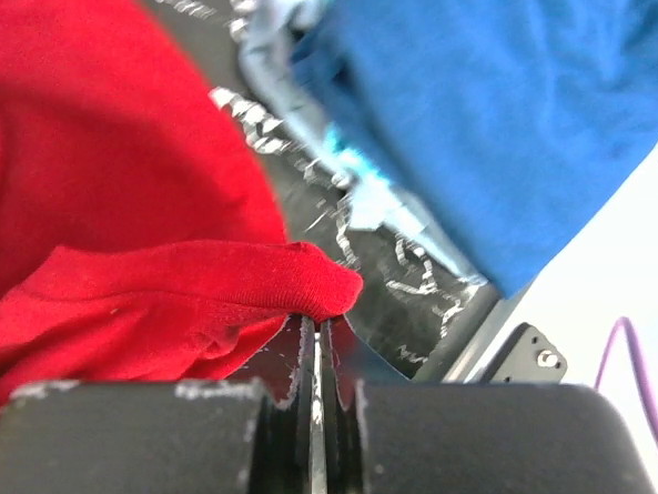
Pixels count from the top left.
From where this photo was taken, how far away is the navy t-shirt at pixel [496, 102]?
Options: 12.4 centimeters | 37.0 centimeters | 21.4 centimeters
21.4 centimeters
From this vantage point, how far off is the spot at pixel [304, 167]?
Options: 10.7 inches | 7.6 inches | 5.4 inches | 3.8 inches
10.7 inches
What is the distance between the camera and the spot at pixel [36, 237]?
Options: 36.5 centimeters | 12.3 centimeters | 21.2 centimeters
21.2 centimeters
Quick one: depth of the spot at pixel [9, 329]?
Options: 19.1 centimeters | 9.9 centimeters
19.1 centimeters
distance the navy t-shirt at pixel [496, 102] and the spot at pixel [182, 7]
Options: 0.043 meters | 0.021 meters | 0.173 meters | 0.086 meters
0.173 meters
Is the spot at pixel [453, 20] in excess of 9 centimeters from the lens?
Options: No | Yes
Yes
